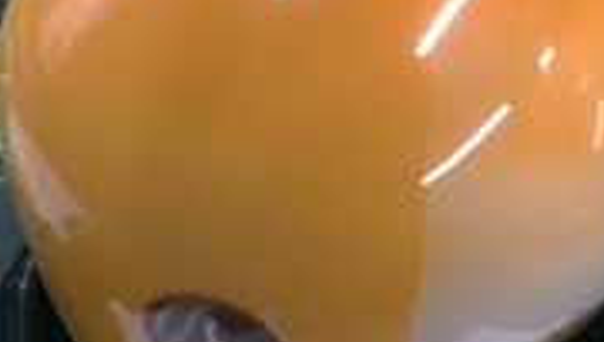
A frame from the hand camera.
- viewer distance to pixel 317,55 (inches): 2.1
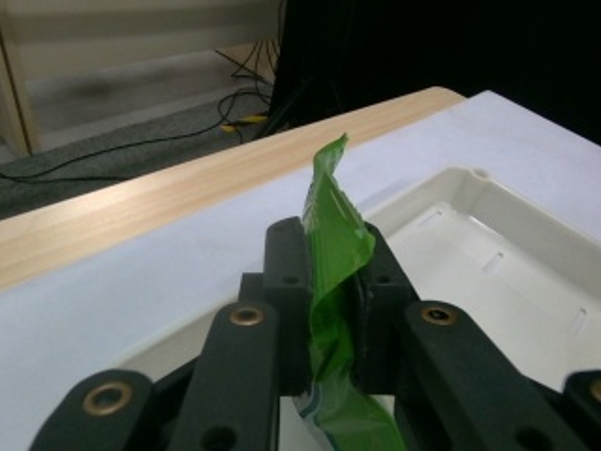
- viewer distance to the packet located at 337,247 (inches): 3.4
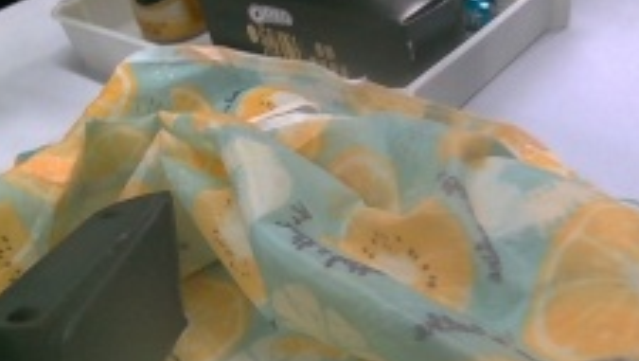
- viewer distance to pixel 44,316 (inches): 2.7
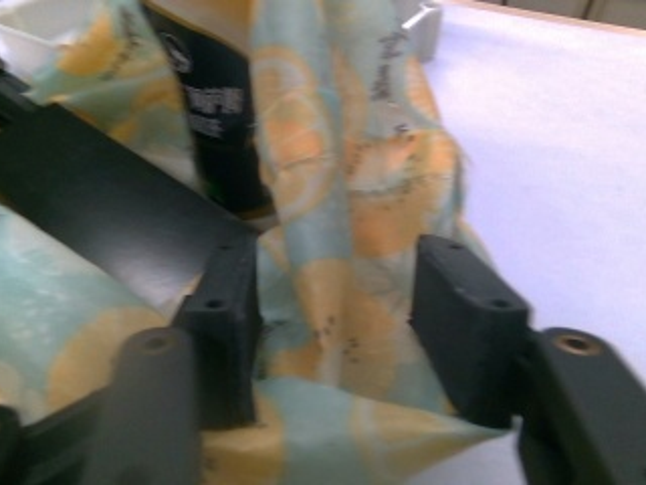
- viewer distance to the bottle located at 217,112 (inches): 6.4
